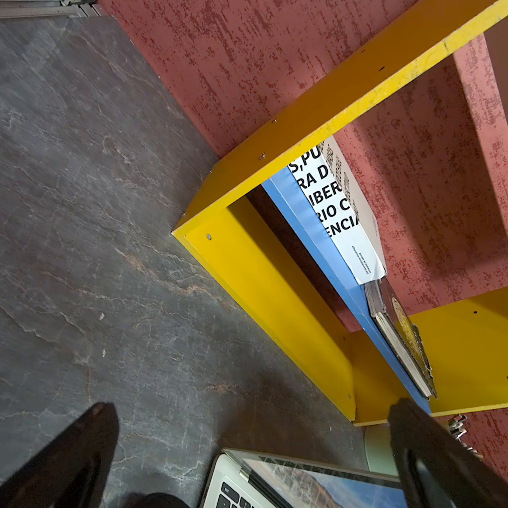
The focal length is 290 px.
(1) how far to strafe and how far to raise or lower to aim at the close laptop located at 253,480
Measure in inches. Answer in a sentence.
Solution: For the TCP to aim directly at the close laptop located at 253,480, the required in-plane correction is 0.1 in right and 9.9 in down.
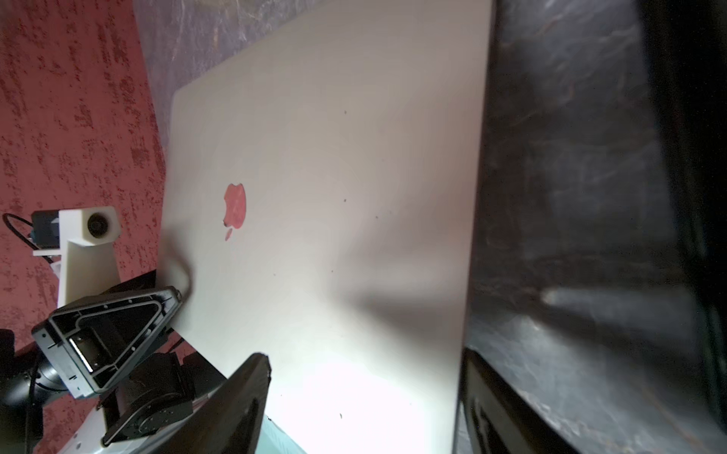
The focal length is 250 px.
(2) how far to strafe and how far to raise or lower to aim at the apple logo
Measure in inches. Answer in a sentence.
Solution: For the TCP to aim directly at the apple logo, the required in-plane correction is 3.4 in left and 0.8 in up.
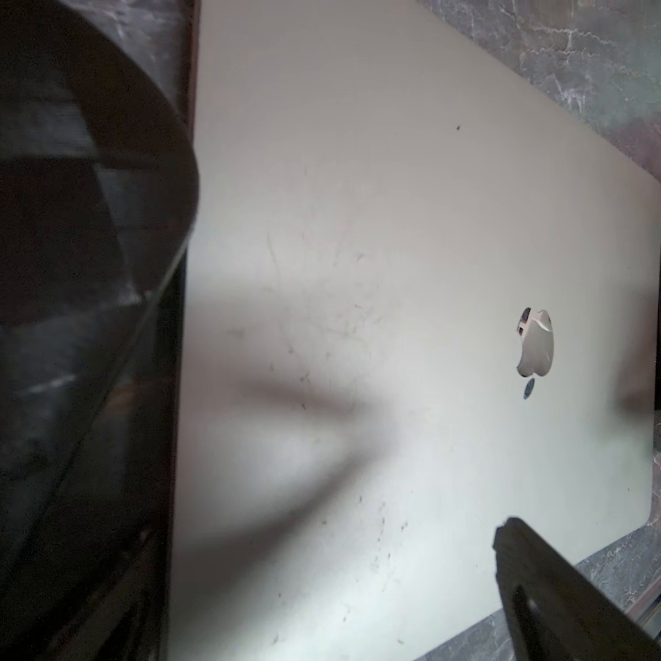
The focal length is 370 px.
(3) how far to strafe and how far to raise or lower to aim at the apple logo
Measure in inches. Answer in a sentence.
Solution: For the TCP to aim directly at the apple logo, the required in-plane correction is 3.6 in right and 0.6 in up.
